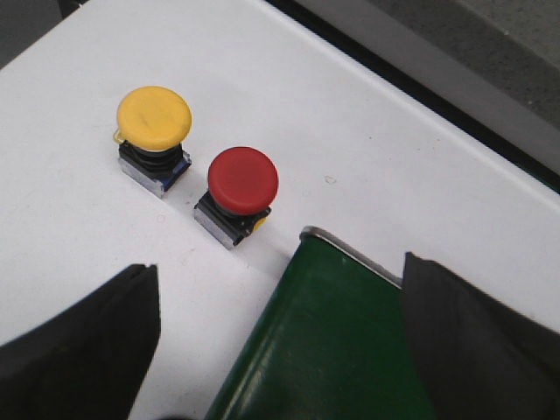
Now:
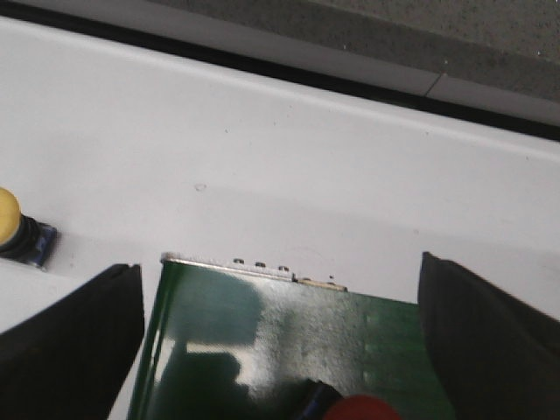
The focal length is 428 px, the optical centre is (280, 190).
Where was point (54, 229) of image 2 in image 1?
[189, 162]
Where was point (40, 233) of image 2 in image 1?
[181, 159]
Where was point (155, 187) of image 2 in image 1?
[287, 162]
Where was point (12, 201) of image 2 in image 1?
[188, 115]
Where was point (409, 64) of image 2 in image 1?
out of view
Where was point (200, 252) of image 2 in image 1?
hidden
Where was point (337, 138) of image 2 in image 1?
[472, 188]
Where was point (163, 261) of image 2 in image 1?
[304, 234]
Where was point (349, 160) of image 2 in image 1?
[478, 215]
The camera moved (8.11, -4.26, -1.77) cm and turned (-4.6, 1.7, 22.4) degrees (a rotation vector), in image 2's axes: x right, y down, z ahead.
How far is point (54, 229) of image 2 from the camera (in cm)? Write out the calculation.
In image 1: (189, 162)
Lens distortion: small
Corrected for the turn = (189, 162) rotated by (4.6, -1.7, -22.4) degrees = (165, 168)
Parallax in x = 165 - 54 = 111 px
Pixels from centre = 165 - 280 = -115 px
Depth = (focal length * move right - pixels from centre * move ahead) / parallax = (428 * 8.11 - (-115) * (-1.77)) / 111 = (3471.08 - 203.55) / 111 = 3267.53 / 111 = 29.4 cm
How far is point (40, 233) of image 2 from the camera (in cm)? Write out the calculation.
In image 1: (181, 159)
Lens distortion: small
Corrected for the turn = (181, 159) rotated by (4.6, -1.7, -22.4) degrees = (156, 168)
Parallax in x = 156 - 40 = 116 px
Pixels from centre = 156 - 280 = -124 px
Depth = (focal length * move right - pixels from centre * move ahead) / parallax = (428 * 8.11 - (-124) * (-1.77)) / 116 = (3471.08 - 219.48) / 116 = 3251.6 / 116 = 28.0 cm
